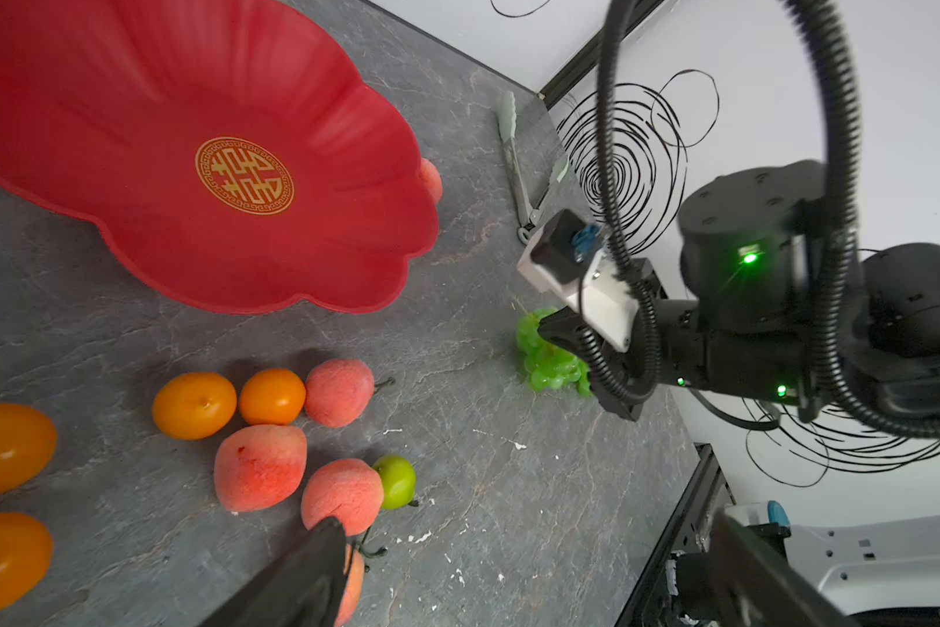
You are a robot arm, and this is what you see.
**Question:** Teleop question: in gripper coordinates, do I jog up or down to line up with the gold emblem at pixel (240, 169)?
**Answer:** up

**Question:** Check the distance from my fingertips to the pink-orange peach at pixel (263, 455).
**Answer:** about 17.0 centimetres

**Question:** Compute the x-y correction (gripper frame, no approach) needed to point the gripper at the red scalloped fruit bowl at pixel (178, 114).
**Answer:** left by 23.5 centimetres; up by 7.9 centimetres

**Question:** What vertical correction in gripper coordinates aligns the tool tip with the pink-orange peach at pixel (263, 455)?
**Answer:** down by 6.4 centimetres

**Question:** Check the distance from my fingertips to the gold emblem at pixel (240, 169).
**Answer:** about 31.2 centimetres

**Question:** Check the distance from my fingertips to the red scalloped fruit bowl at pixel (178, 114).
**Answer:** about 33.7 centimetres

